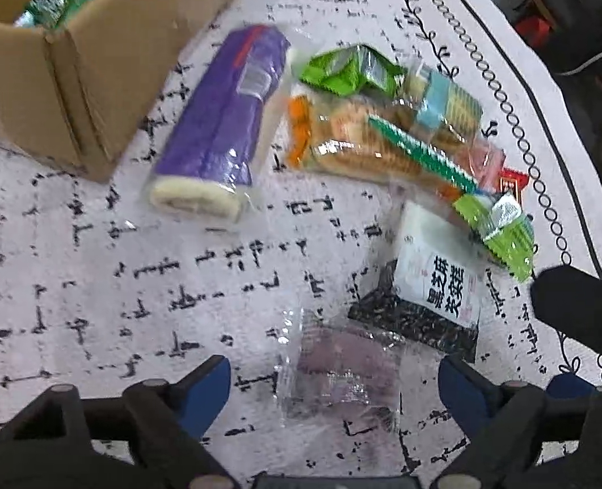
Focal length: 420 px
* **the open cardboard box at [74, 71] depth estimate:** 11.5 centimetres.
* **estimated depth of the purplish sweet at [340, 377]:** 16.0 centimetres.
* **the patterned tablecloth at [57, 292] distance to camera:** 16.3 centimetres.
* **the open cardboard box at [74, 71] distance from point [17, 281]:** 10.0 centimetres.
* **point [476, 41] distance to camera:** 29.1 centimetres.
* **point [132, 356] depth from viewpoint:** 16.0 centimetres.
* **point [17, 281] range from camera:** 15.9 centimetres.
